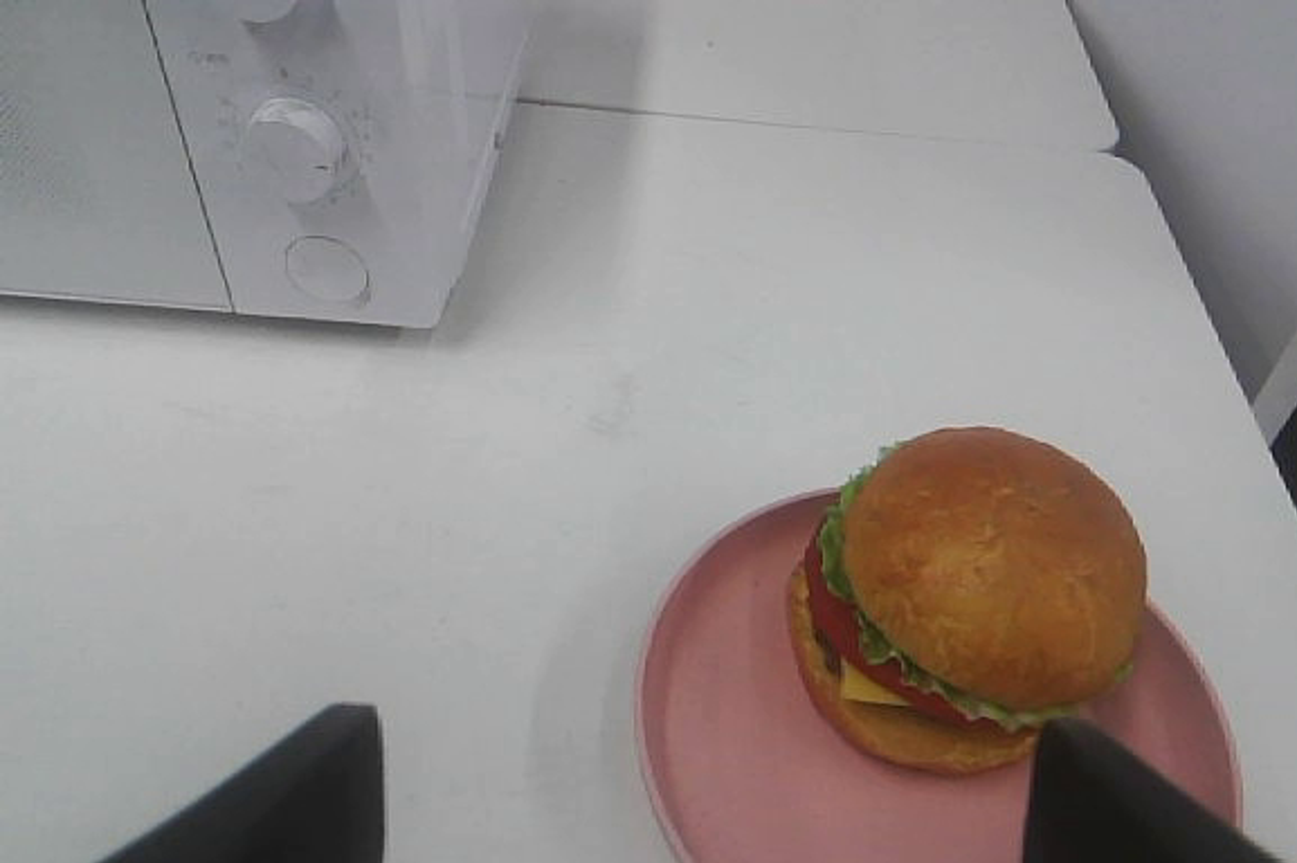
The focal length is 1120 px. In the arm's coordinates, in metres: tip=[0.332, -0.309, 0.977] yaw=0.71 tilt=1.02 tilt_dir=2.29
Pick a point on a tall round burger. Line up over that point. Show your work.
Tall round burger: pixel (972, 598)
Going straight down, the gripper lands: below the picture
Error right in the picture ≈ 0.075 m
Error up in the picture ≈ 0.127 m
Picture right, in the arm's axes = (cos(yaw), sin(yaw)) = (cos(0.71), sin(0.71)) = (0.758, 0.652)
Picture up, in the arm's axes = (-sin(yaw), cos(yaw)) = (-0.652, 0.758)
Move = error right × picture right + error up × picture up = 0.075 × (0.758, 0.652) + 0.127 × (-0.652, 0.758) = (-0.026, 0.145) m
Goal = tip + move = (0.332, -0.309) + (-0.026, 0.145) = (0.306, -0.164) m
Length of the move = √((-0.026)² + 0.145²) = 0.147 m
Lined up before moving (within 0.02 m)? 0.147 ≥ 0.02, so no
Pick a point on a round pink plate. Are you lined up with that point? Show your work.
Round pink plate: pixel (765, 832)
Going straight down, the gripper lands: below the picture
Error right in the picture ≈ 0.016 m
Error up in the picture ≈ 0.085 m
Picture right, in the arm's axes = (cos(yaw), sin(yaw)) = (cos(0.71), sin(0.71)) = (0.758, 0.652)
Picture up, in the arm's axes = (-sin(yaw), cos(yaw)) = (-0.652, 0.758)
Move = error right × picture right + error up × picture up = 0.016 × (0.758, 0.652) + 0.085 × (-0.652, 0.758) = (-0.043, 0.075) m
Goal = tip + move = (0.332, -0.309) + (-0.043, 0.075) = (0.289, -0.234) m
Length of the move = √((-0.043)² + 0.075²) = 0.086 m
Lined up (within 0.02 m)? 0.086 ≥ 0.02, so no
